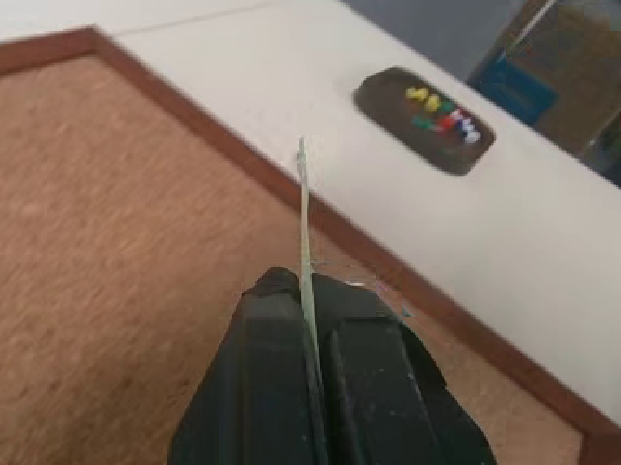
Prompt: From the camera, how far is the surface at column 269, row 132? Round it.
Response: 33cm

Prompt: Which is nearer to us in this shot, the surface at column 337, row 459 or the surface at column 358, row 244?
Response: the surface at column 337, row 459

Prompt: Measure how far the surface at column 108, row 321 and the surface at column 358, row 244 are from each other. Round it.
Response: 12cm

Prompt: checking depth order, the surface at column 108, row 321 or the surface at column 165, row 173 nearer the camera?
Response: the surface at column 108, row 321

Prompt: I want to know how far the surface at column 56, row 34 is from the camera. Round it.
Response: 28cm

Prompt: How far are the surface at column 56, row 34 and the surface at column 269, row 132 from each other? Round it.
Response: 11cm

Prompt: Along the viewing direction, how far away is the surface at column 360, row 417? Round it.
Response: 6cm

